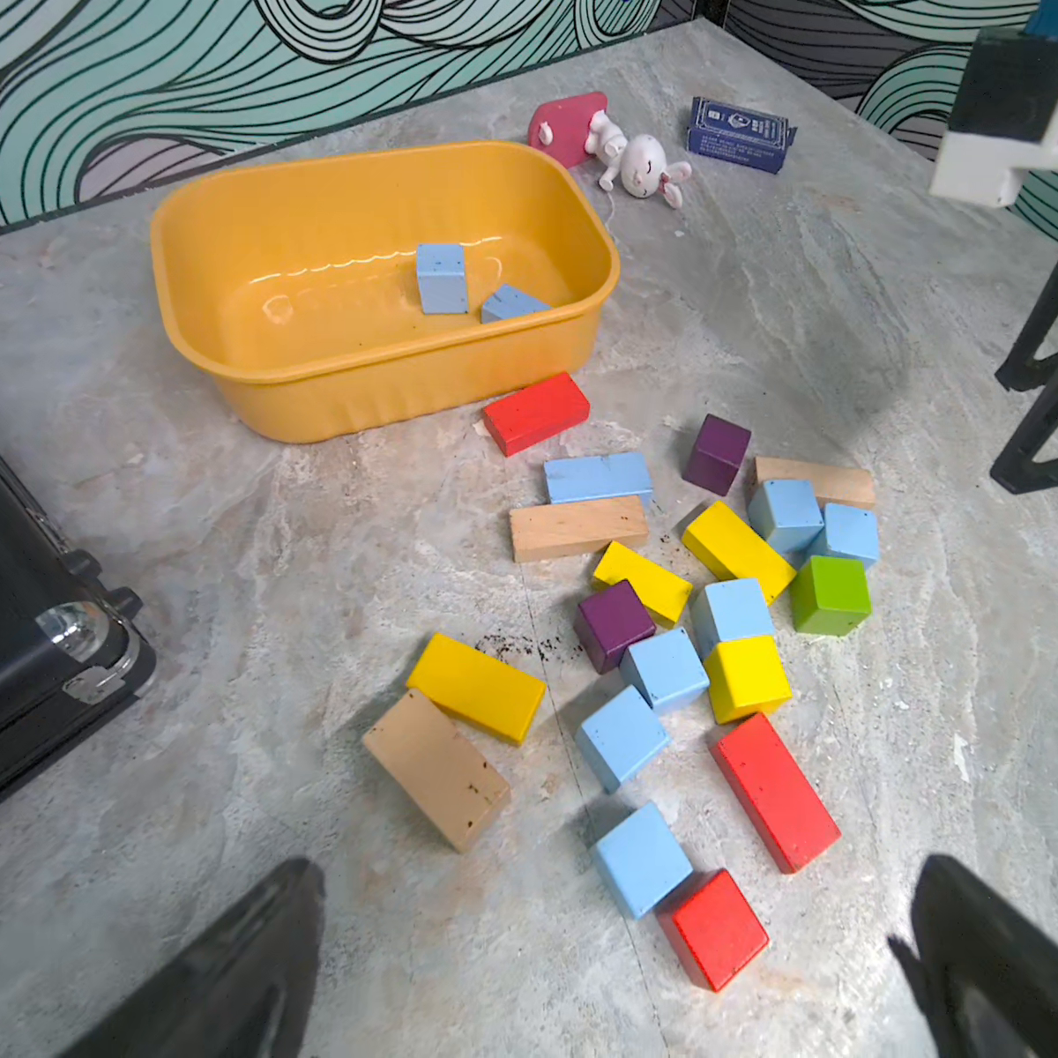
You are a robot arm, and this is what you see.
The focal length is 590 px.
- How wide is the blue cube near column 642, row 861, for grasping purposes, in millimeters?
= 31
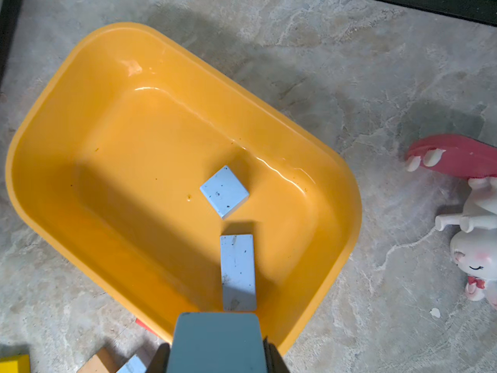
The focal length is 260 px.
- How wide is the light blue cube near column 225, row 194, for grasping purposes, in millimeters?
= 28
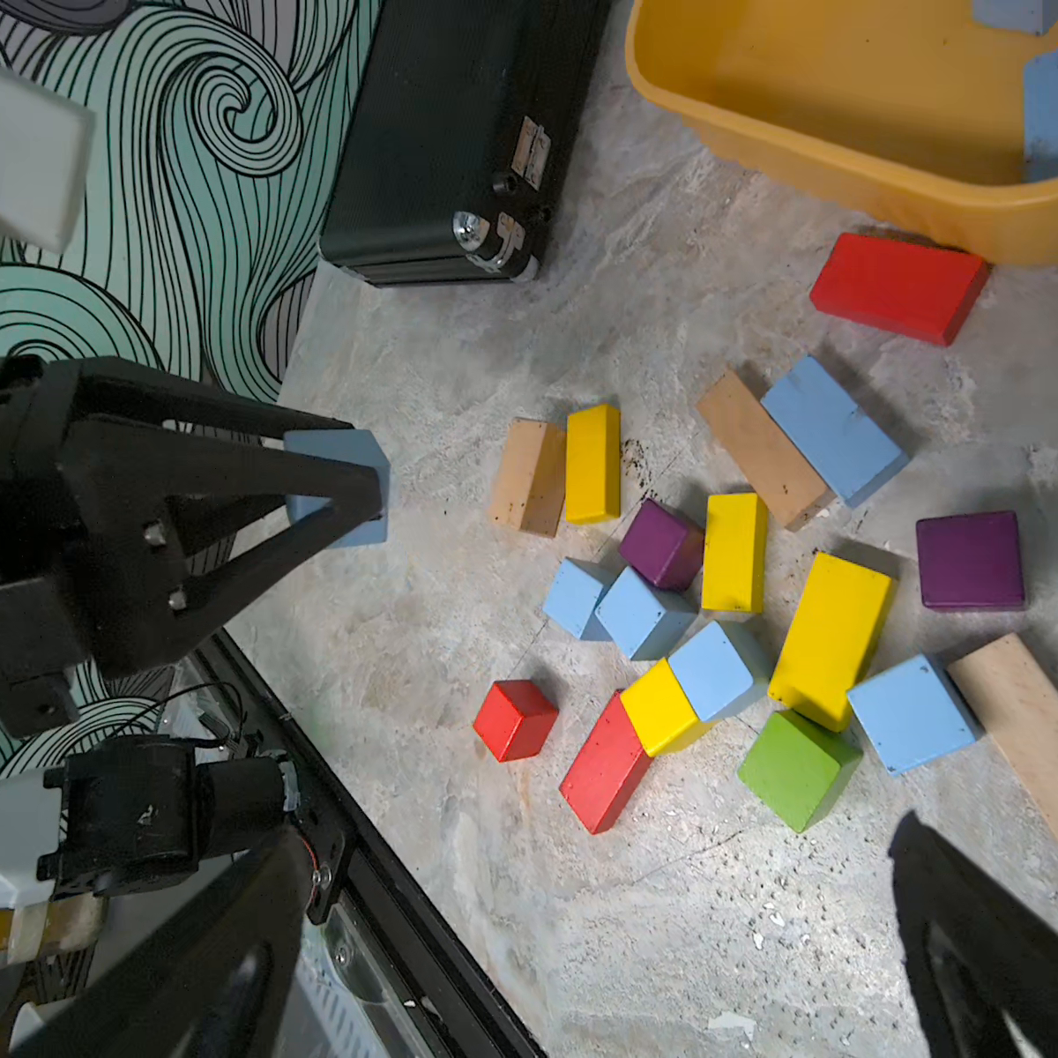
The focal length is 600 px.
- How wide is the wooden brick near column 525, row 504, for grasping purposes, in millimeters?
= 38
